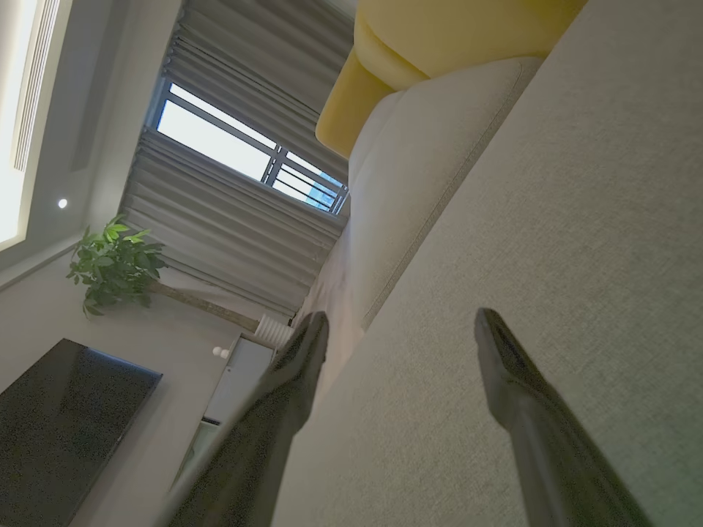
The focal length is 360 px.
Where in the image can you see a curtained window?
[242,154]

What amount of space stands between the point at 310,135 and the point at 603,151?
367.4 centimetres

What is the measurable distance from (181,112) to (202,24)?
2.640 ft

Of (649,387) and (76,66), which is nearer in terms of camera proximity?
(649,387)

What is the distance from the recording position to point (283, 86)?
11.484ft

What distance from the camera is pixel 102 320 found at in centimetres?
315.2

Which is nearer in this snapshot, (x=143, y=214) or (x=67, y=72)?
(x=67, y=72)

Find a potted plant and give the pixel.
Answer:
[113, 264]

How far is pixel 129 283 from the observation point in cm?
332.2

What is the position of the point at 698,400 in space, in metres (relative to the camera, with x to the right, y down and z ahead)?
(0.122, 0.048, 0.107)

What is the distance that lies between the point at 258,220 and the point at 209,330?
122.4 cm

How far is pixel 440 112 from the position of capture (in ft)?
2.411

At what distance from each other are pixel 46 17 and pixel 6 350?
2.165 meters

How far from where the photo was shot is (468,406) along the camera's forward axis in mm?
207

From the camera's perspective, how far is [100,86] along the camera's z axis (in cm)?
329.4

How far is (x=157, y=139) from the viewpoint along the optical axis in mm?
3746

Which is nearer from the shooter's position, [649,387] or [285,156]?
[649,387]

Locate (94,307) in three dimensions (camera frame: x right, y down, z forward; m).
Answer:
(-2.134, 0.378, 3.219)

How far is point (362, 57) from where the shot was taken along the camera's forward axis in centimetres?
219.2

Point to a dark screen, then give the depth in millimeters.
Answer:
(37, 432), 2125 millimeters
